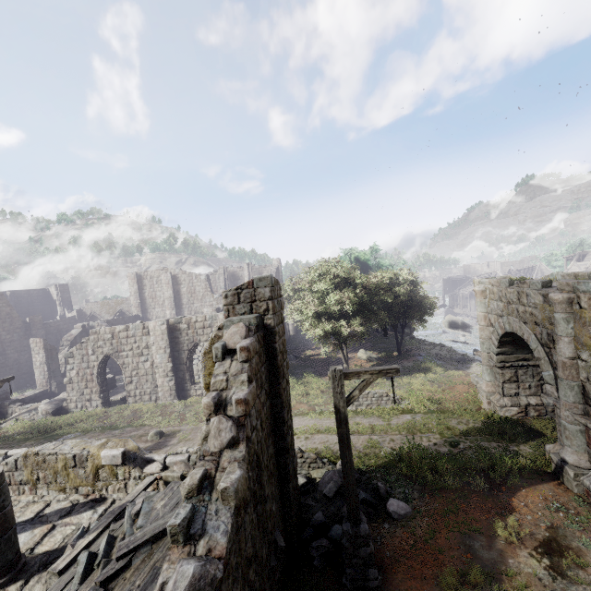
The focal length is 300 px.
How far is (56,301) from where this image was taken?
4378 cm

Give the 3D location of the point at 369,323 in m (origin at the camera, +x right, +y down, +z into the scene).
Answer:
(5.17, 1.96, 20.56)

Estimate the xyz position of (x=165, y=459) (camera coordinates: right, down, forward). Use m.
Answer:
(-3.91, 4.94, 8.91)

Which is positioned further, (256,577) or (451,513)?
(451,513)

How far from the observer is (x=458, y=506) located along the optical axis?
8242 mm

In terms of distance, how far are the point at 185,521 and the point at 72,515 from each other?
21.9ft

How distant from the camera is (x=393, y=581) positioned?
652 cm

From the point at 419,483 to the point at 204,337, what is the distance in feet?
51.3

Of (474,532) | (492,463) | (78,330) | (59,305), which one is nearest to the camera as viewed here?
(474,532)

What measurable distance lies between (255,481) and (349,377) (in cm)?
276

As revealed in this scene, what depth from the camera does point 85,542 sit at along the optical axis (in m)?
6.38

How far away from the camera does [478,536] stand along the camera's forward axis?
24.0 ft

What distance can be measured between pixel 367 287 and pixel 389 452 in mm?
10791

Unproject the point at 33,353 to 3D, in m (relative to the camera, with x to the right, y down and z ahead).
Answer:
(-23.63, 5.21, 26.67)

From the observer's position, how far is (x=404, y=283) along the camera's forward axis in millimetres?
27484

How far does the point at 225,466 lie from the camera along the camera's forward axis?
15.5ft

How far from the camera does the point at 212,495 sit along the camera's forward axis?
4355 mm

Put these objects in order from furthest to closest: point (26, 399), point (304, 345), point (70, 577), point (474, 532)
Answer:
point (304, 345) → point (26, 399) → point (474, 532) → point (70, 577)

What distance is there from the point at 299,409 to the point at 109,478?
1016 cm

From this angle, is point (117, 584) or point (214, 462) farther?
point (117, 584)

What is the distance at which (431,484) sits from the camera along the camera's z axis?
30.8 ft

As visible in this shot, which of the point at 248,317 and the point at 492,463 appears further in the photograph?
the point at 492,463

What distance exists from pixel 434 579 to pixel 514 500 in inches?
143
